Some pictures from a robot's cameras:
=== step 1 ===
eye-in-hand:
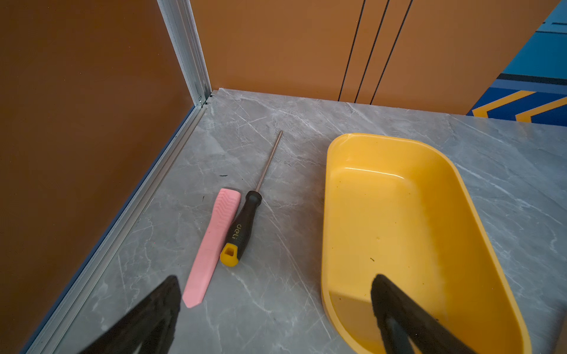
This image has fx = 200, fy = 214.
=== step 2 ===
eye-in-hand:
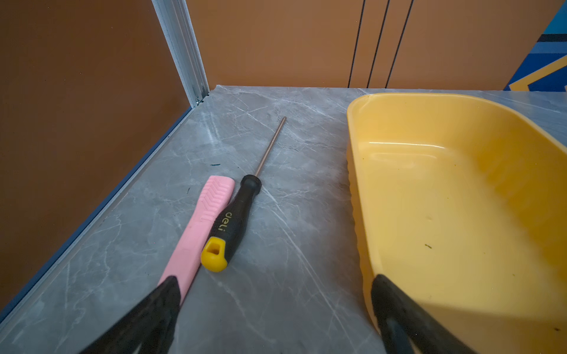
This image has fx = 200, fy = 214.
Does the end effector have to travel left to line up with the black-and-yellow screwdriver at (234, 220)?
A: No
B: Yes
B

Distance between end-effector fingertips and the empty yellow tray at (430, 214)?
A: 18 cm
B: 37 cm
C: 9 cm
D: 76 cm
A

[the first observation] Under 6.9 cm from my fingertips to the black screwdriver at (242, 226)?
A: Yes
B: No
B

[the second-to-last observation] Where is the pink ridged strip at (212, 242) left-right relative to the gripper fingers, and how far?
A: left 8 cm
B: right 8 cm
A

